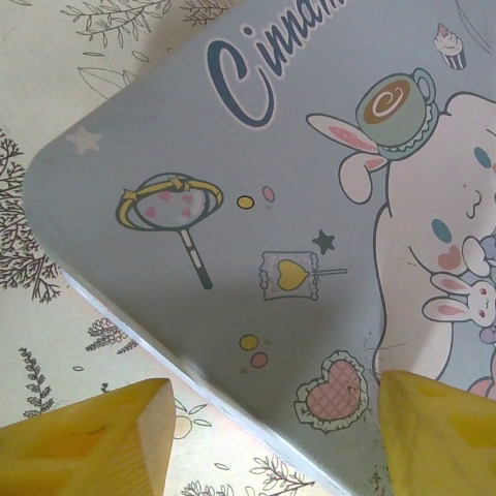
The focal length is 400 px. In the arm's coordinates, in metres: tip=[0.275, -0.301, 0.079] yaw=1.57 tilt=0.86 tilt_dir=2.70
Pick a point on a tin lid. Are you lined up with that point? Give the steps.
Tin lid: pixel (347, 186)
Going straight down, the gripper lands at: (275, 395)
Offset right in the image ≈ 0.014 m
Offset up in the image ≈ 0.051 m
Image right, in the arm's axes = (cos(yaw), sin(yaw)) = (cos(1.57), sin(1.57)) = (0.001, 1.000)
Image up, in the arm's axes = (-sin(yaw), cos(yaw)) = (-1.000, 0.001)
Move = offset right × image right + offset up × image up = 0.014 × (0.001, 1.000) + 0.051 × (-1.000, 0.001) = (-0.051, 0.014) m
Goal = tip + move = (0.275, -0.301) + (-0.051, 0.014) = (0.224, -0.287) m
Length of the move = √((-0.051)² + 0.014²) = 0.053 m
Lined up (within 0.02 m)? 0.053 ≥ 0.02, so no
